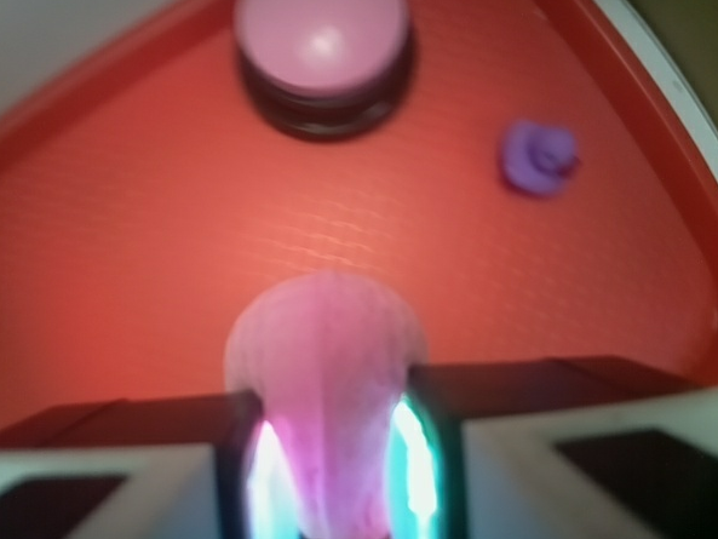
How much is the distance from the surface at <291, 213> to the surface at <627, 259>?
15.9 centimetres.
Tell me how far into the scene the surface at <627, 259> sits, measured from the camera.
18.6 centimetres.
How far is the surface at <196, 368> to the surface at <449, 240>?
13.2 centimetres.
What's the range from the camera to the surface at <50, 47>?
19.1 centimetres.
need distance the surface at <615, 307> to the surface at <50, 47>
31.4 centimetres.
Could you estimate how far the surface at <196, 368> is from the camera?
18.0 centimetres.
